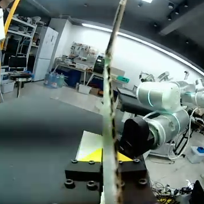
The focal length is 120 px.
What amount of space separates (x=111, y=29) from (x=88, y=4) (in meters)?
1.287

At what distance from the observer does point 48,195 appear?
0.597 feet

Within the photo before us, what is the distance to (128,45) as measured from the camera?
14.191 ft

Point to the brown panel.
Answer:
(108, 91)

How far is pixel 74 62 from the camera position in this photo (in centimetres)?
446.1

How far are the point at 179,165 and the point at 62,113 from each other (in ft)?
6.848

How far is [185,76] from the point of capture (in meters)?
1.638

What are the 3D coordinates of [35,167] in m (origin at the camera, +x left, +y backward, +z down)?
(0.168, -0.239, 0.162)

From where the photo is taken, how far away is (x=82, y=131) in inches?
18.72

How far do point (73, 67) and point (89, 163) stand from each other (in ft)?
14.414

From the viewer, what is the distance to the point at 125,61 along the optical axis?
446.6cm

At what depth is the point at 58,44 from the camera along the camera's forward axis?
4067 millimetres

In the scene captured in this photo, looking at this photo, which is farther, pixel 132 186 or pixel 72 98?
pixel 72 98

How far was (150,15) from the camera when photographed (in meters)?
2.964

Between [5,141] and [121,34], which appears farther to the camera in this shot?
[121,34]

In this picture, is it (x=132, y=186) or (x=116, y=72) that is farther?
(x=116, y=72)

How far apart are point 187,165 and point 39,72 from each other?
476.9cm

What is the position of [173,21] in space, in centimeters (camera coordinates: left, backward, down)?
(-192.2, -239.4, -224.3)
